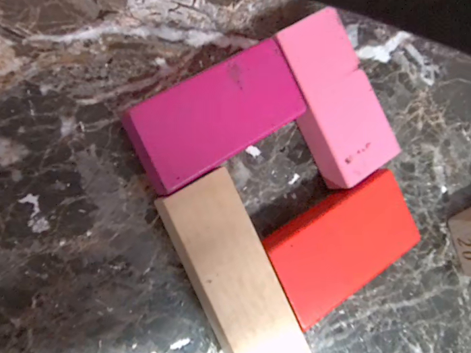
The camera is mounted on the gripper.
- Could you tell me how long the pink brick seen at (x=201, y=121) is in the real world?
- 6.2 cm
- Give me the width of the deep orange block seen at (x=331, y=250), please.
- 3.2 cm
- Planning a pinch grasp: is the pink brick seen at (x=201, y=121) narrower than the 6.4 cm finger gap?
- Yes
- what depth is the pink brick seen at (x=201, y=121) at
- 15.3 cm
